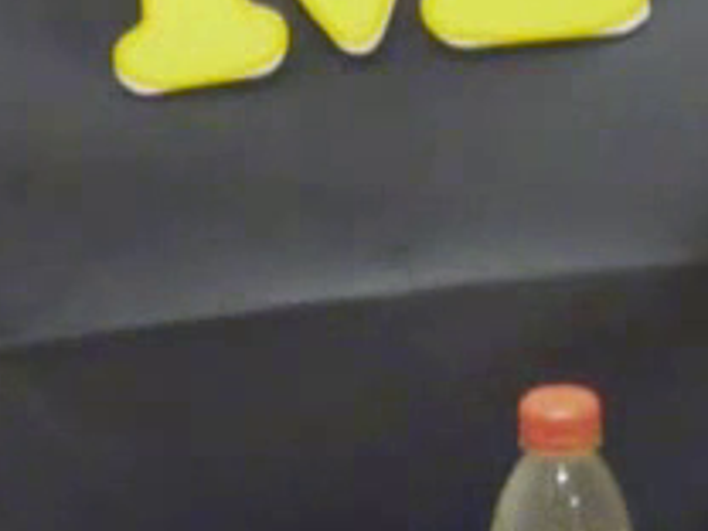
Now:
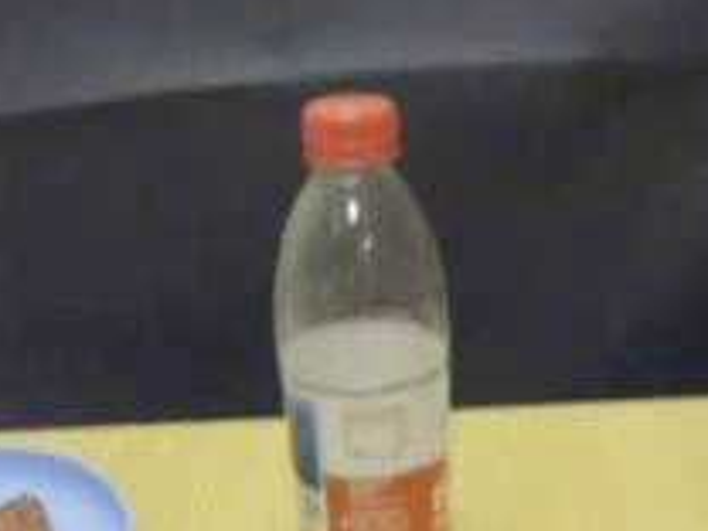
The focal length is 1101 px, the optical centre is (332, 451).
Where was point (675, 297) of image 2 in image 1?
out of view
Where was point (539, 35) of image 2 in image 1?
[632, 237]
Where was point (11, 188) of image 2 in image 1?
[146, 393]
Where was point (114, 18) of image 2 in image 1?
[238, 231]
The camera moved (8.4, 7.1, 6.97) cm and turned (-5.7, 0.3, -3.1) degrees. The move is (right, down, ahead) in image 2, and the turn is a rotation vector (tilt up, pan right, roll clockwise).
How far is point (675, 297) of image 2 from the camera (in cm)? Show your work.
Same point in image 1: out of view, so can't triangulate
Estimated depth ≈ 72.3 cm
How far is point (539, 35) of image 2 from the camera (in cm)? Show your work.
Same point in image 1: (632, 237)
Lens distortion: too large to triangulate
Estimated depth ≈ 63.8 cm
